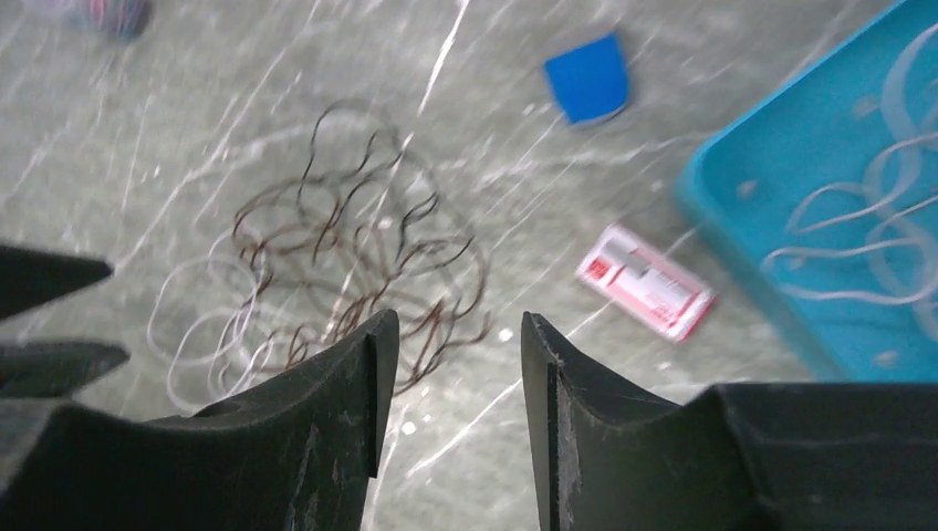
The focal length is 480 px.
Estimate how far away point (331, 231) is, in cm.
34.3
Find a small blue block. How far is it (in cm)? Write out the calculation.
Position in the image: (587, 77)
Edge pixels: (577, 48), (606, 117)
Apparent size = √((606 − 577)² + (117 − 48)²) = 75 px
Actual size ≈ 4.4 cm
Distance from the camera = focal length × actual size ÷ apparent size = 480 × 4.4 ÷ 75 = 28.2 cm
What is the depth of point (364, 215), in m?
0.34
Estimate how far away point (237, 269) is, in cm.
36.4
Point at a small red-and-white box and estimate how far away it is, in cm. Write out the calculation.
Position in the image: (669, 299)
Edge pixels: (594, 248), (700, 320)
Apparent size = √((700 − 594)² + (320 − 248)²) = 128 px
Actual size ≈ 7.1 cm
Distance from the camera = focal length × actual size ÷ apparent size = 480 × 7.1 ÷ 128 = 26.6 cm
